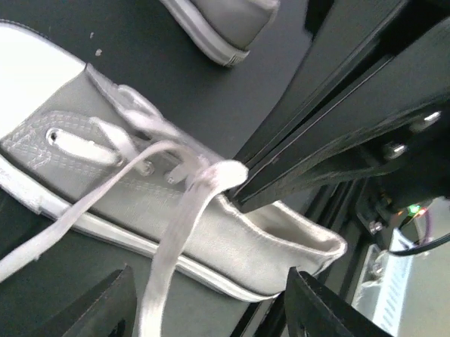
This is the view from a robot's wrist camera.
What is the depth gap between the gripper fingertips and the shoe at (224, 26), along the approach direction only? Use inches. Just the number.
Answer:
10.1
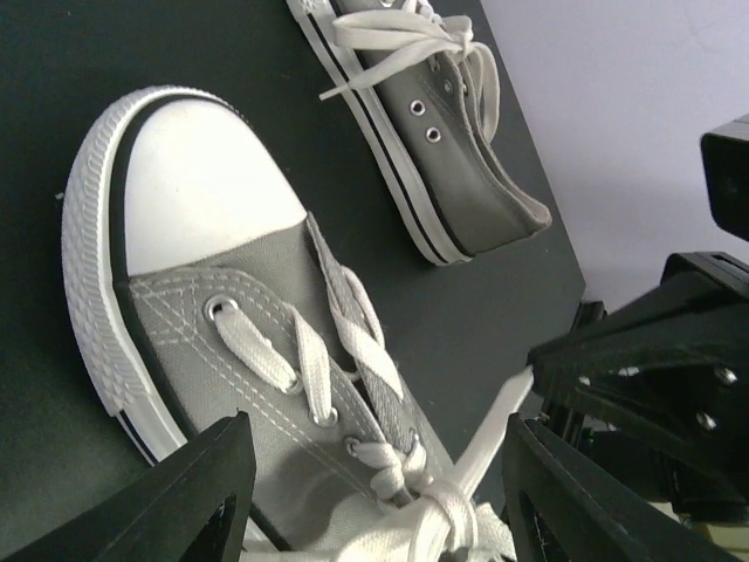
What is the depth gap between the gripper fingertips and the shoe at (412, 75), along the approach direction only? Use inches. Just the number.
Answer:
8.2
